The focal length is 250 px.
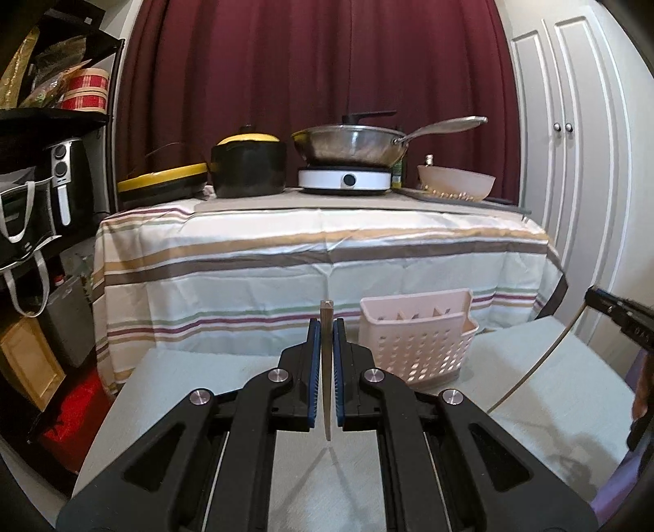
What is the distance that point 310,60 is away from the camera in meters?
0.759

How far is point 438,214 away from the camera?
53.8cm

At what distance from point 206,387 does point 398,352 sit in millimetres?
305

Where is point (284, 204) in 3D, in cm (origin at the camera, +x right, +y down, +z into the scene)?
(-9.3, -13.3, 53.7)

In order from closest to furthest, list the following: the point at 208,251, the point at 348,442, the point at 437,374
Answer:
1. the point at 348,442
2. the point at 437,374
3. the point at 208,251

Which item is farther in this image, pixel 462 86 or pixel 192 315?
pixel 462 86

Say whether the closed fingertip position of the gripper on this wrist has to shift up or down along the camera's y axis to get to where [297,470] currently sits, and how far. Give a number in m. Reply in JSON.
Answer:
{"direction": "down", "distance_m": 0.212}

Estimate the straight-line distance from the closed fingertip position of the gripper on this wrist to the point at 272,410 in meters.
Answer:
0.067

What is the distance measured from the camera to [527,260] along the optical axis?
0.510 m

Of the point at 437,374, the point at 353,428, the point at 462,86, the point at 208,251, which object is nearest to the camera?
the point at 353,428

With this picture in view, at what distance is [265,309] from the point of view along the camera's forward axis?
0.517 m

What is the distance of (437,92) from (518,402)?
3.621 ft

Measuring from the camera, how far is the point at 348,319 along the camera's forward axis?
536mm

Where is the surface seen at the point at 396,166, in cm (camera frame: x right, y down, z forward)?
(25.2, -35.2, 83.4)

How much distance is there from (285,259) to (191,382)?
0.941 feet

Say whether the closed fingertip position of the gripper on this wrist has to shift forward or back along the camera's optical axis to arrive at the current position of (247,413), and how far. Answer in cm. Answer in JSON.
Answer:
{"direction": "back", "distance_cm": 7.1}

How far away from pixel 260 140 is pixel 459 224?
0.512 meters

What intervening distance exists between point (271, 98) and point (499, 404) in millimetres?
1132

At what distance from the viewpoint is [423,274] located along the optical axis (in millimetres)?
511

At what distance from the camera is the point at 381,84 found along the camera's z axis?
0.801m

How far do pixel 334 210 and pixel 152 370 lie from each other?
0.495 m

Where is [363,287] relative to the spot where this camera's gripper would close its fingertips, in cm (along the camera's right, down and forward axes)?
(7.6, 1.1, 38.1)

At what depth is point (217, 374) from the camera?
0.372 meters

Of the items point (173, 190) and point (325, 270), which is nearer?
point (325, 270)

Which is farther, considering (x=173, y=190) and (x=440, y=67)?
(x=440, y=67)

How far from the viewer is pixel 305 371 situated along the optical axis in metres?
0.083

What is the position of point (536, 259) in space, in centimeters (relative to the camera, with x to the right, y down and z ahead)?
(56.8, -1.5, 50.5)
